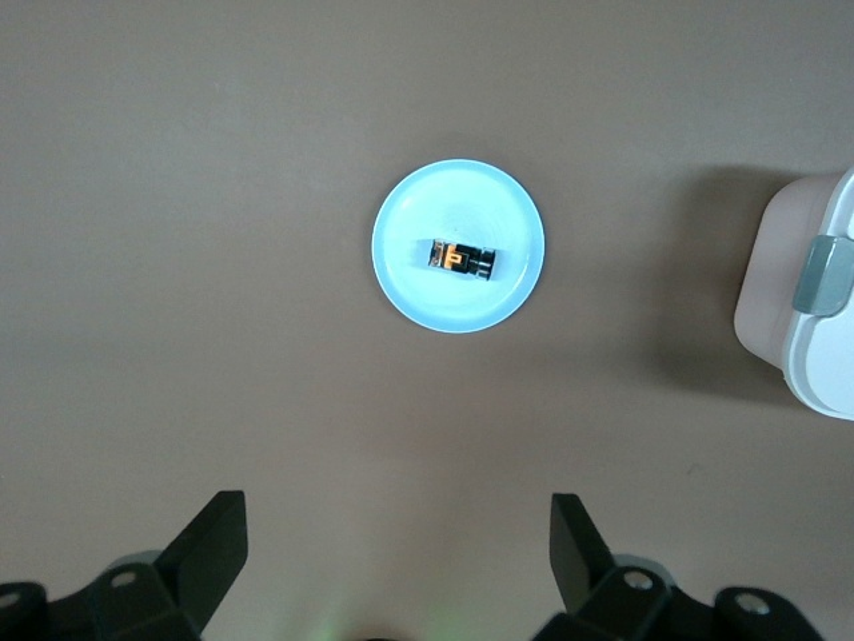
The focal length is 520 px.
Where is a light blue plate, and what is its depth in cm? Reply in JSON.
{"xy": [455, 200], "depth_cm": 56.1}
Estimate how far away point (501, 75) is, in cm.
53.6
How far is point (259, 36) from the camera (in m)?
0.532
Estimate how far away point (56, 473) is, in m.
0.648
